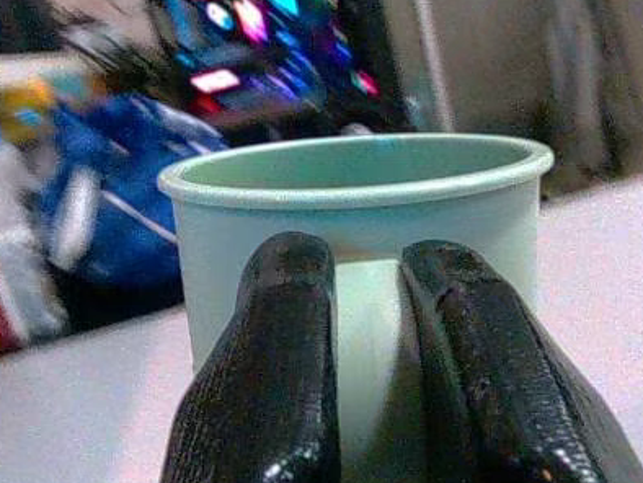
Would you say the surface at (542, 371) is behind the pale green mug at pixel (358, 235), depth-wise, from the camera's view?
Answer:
No.
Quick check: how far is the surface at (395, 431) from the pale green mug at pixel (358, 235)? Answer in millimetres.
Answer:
Approx. 41 mm.
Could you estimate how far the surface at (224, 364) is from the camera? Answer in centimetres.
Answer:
Approx. 6.7 cm.
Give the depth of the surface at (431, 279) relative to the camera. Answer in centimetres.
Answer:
Approx. 8.2 cm.
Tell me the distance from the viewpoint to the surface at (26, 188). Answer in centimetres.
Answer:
Approx. 86.1 cm.
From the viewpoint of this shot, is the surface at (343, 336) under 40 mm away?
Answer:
No.
